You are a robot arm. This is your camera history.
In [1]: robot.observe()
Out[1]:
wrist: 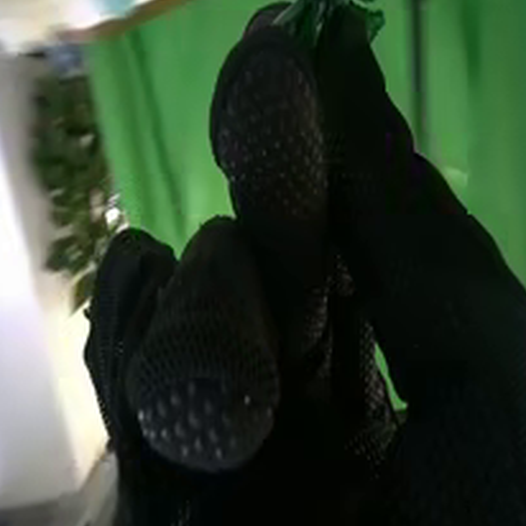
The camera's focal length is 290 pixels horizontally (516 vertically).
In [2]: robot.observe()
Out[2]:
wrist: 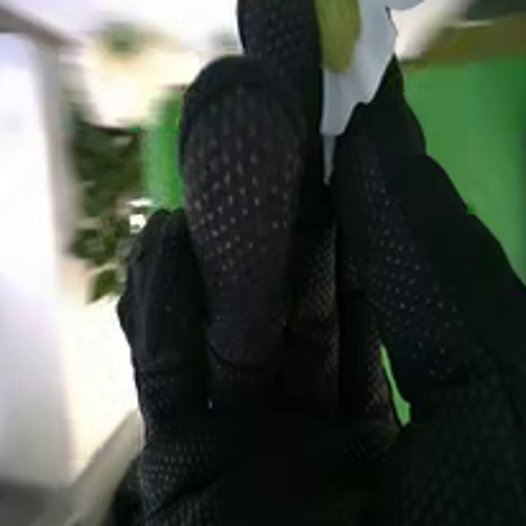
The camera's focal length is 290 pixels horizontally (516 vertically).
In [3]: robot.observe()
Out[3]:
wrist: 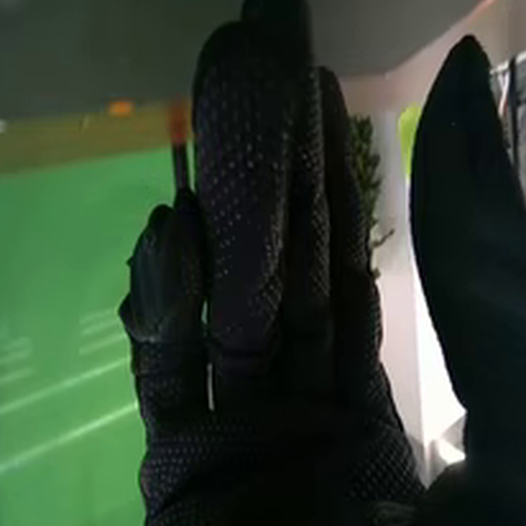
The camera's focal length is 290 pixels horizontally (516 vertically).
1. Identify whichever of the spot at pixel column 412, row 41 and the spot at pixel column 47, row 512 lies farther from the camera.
The spot at pixel column 47, row 512.
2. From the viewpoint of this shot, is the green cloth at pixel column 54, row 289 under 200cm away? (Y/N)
Y.
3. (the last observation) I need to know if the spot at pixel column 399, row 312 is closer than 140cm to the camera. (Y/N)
N.
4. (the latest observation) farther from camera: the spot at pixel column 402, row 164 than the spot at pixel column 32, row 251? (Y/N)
Y.
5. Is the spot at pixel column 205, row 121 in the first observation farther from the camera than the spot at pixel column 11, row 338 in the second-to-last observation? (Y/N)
N.
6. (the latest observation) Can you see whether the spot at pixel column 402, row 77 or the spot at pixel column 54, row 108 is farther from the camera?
The spot at pixel column 402, row 77.
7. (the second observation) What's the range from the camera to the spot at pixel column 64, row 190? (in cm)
263cm.
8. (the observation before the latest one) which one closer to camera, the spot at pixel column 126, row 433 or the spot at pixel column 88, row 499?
The spot at pixel column 88, row 499.
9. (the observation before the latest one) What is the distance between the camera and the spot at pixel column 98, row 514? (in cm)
313cm.
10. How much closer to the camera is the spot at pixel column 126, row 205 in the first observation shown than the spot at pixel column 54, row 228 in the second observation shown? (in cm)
117cm.
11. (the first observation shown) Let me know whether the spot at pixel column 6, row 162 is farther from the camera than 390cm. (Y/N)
N.
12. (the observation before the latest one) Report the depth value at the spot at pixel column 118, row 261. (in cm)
294cm.
